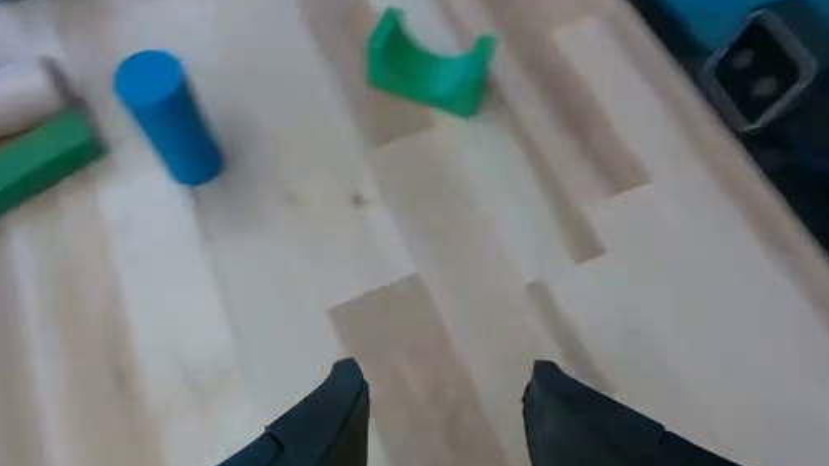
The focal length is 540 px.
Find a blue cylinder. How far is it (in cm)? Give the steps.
Position in the image: (152, 88)
Edges: (132, 55), (215, 176)
Size in the image = √((215 - 132)² + (176 - 55)²) = 147 px
True size ≈ 6.4 cm
Distance from the camera = focal length × true size / size in the image = 540 × 6.4 / 147 = 23.5 cm
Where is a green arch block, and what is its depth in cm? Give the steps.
Position in the image: (428, 78)
Edges: (369, 44), (484, 79)
Size in the image = √((484 - 369)² + (79 - 44)²) = 120 px
True size ≈ 6.0 cm
Distance from the camera = focal length × true size / size in the image = 540 × 6.0 / 120 = 27.0 cm
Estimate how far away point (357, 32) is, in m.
0.306
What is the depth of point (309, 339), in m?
0.242
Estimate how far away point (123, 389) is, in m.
0.234
